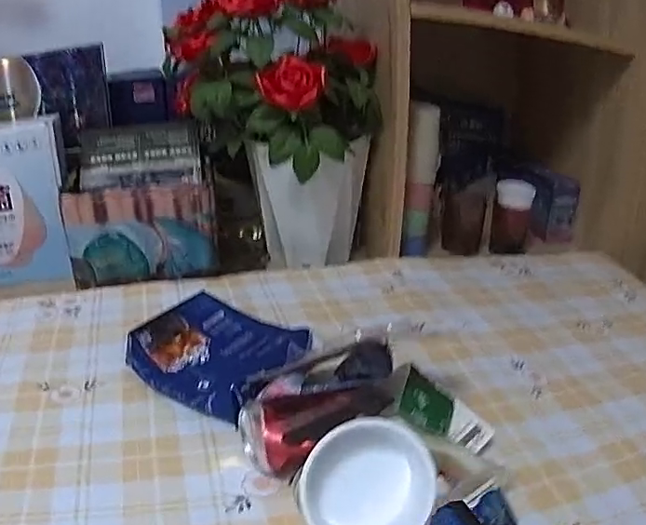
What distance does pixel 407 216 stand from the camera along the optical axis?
2.754 ft

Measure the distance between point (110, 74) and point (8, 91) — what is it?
0.218 meters

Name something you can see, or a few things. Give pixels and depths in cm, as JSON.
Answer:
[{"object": "bench", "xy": [46, 470], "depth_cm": 40.2}]

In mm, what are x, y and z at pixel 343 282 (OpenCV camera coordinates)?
(27, 25, 741)

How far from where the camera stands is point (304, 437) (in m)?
0.395

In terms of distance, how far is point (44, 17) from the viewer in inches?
34.06

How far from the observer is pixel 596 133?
911 mm

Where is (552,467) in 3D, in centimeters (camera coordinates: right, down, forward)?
(20.9, 16.8, 45.3)

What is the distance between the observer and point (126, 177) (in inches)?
31.32

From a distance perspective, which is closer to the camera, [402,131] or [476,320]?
[476,320]

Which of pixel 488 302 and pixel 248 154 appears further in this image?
pixel 248 154

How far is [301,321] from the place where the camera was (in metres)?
0.644

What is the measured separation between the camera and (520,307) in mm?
714

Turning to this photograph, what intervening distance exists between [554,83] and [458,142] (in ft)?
0.754

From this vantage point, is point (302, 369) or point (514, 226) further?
point (514, 226)

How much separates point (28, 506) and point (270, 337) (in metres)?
0.287

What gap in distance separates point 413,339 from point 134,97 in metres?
0.590

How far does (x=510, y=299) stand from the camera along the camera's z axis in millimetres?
734
